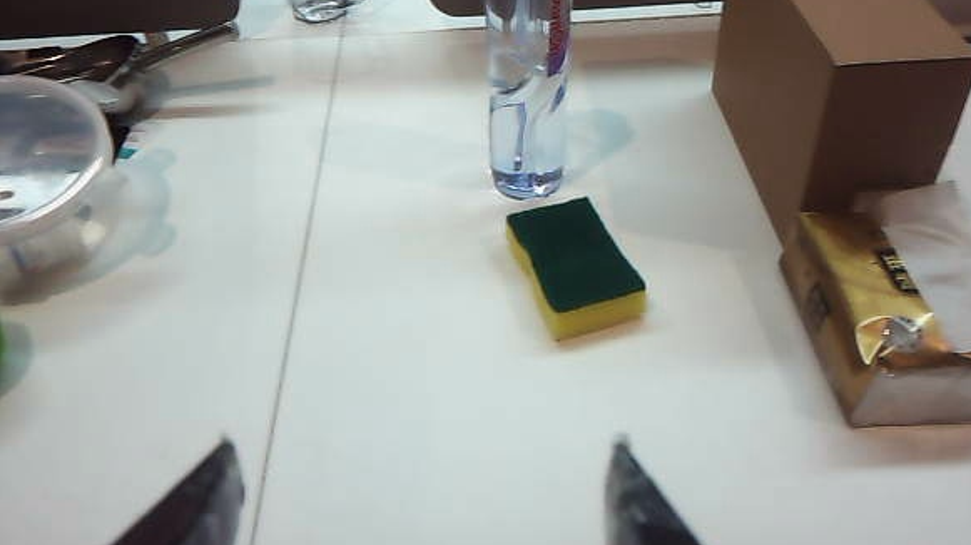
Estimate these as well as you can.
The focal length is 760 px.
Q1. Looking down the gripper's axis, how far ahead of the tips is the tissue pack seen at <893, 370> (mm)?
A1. 264 mm

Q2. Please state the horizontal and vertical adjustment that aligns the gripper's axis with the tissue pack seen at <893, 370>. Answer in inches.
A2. right 9.3 in, down 9.2 in

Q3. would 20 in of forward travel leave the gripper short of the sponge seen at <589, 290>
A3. no

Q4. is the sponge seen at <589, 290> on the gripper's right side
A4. yes

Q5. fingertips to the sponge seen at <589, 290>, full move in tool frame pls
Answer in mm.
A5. right 71 mm, down 248 mm, forward 352 mm

